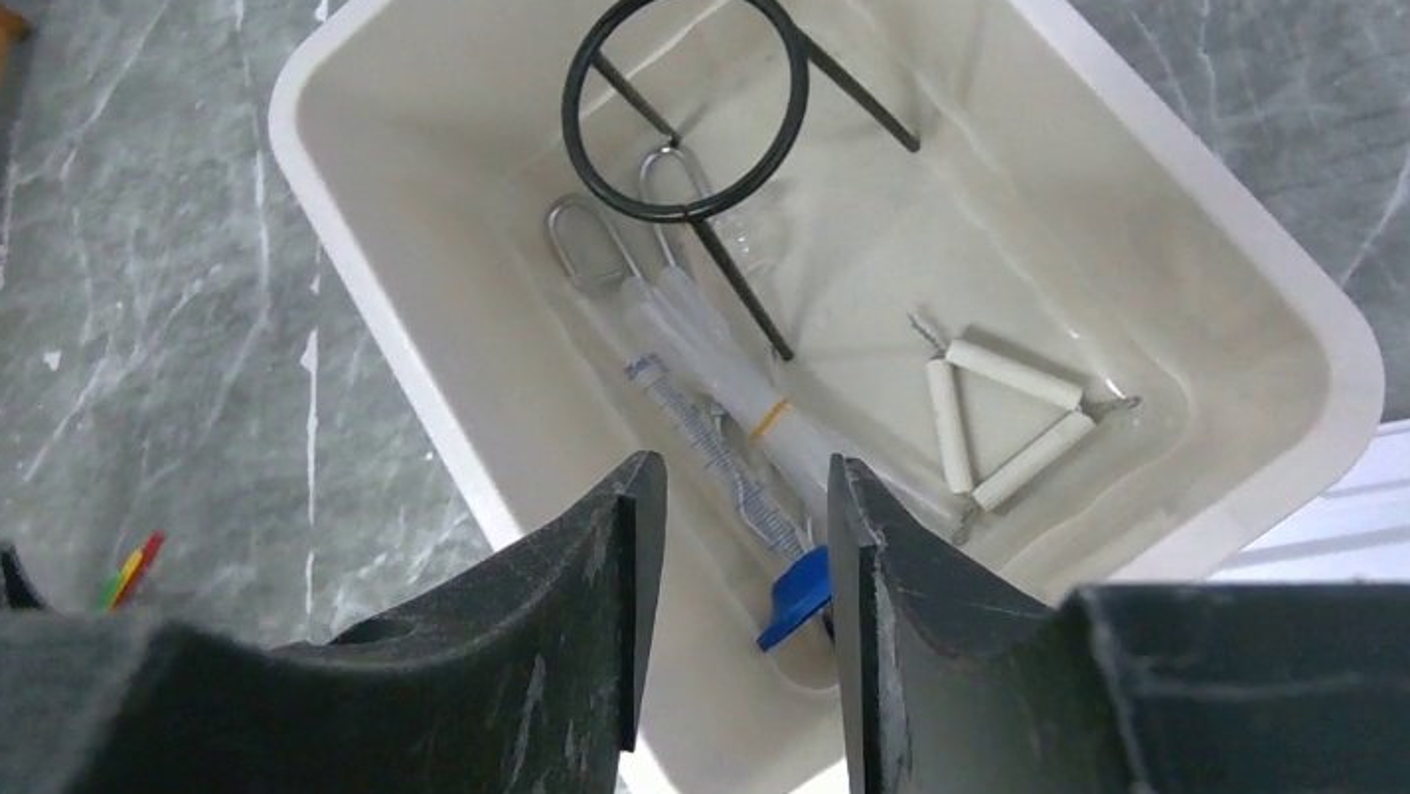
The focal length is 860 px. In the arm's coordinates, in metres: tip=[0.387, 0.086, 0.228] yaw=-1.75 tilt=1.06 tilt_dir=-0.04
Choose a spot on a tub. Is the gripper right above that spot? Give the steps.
Tub: pixel (1063, 232)
Where the gripper would land: (895, 500)
Offset right in the image ≈ 0.070 m
Offset up in the image ≈ 0.096 m
Image right, in the arm's axes = (cos(yaw), sin(yaw)) = (cos(-1.75), sin(-1.75)) = (-0.178, -0.984)
Image up, in the arm's axes = (-sin(yaw), cos(yaw)) = (0.984, -0.178)
Move = offset right × image right + offset up × image up = 0.070 × (-0.178, -0.984) + 0.096 × (0.984, -0.178) = (0.082, -0.086) m
Goal = tip + move = (0.387, 0.086) + (0.082, -0.086) = (0.469, 0.000) m
Distance to move = √(0.082² + (-0.086)²) = 0.119 m
Lined up (within 0.02 m)? 0.119 ≥ 0.02, so no
